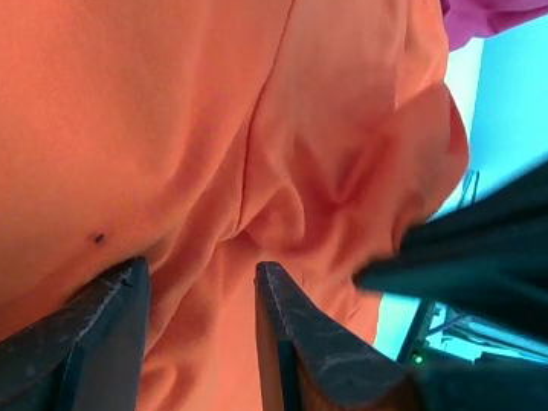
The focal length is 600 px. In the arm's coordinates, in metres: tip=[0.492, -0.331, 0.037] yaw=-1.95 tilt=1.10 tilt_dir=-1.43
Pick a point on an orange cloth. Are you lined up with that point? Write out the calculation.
Orange cloth: at (48, 64)
Where the gripper would land, going straight down: (159, 261)
Offset right in the picture ≈ -0.029 m
Offset up in the picture ≈ 0.055 m
Picture right, in the arm's axes = (cos(yaw), sin(yaw)) = (cos(-1.95), sin(-1.95)) = (-0.370, -0.929)
Picture up, in the arm's axes = (-sin(yaw), cos(yaw)) = (0.929, -0.370)
Move = offset right * picture right + offset up * picture up = -0.029 * (-0.370, -0.929) + 0.055 * (0.929, -0.370) = (0.062, 0.007) m
Target = tip + move = (0.492, -0.331) + (0.062, 0.007) = (0.554, -0.324) m
Length of the move = sqrt(0.062^2 + 0.007^2) = 0.062 m
Lined up (within 0.02 m)? 0.062 >= 0.02, so no
